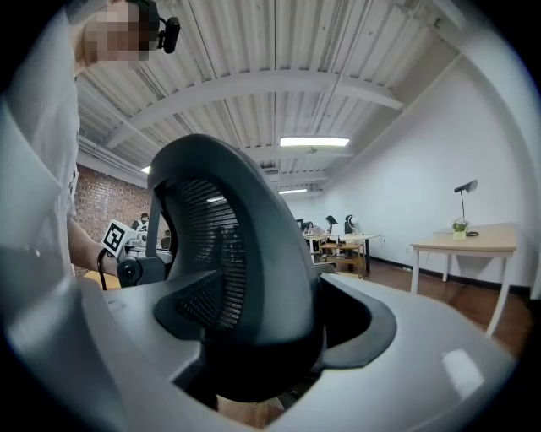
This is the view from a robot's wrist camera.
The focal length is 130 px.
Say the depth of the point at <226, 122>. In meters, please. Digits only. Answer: 1.91
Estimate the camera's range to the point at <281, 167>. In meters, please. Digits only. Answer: 3.90
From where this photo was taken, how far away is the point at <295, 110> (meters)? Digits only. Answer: 1.79
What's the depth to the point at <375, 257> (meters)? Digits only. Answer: 2.40
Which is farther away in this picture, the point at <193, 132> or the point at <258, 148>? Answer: point at <258, 148>
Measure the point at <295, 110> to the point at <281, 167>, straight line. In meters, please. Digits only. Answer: 2.13
